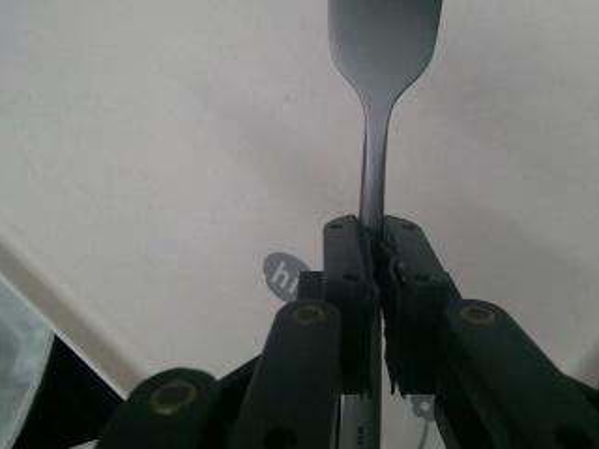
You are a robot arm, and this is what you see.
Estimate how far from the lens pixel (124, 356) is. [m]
0.197 meters
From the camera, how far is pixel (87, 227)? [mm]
209 millimeters
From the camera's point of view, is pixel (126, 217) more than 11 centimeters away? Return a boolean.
true
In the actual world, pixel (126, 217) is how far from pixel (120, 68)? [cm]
7.3 centimeters
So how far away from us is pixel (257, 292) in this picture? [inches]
7.2 inches
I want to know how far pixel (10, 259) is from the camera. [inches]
8.4 inches
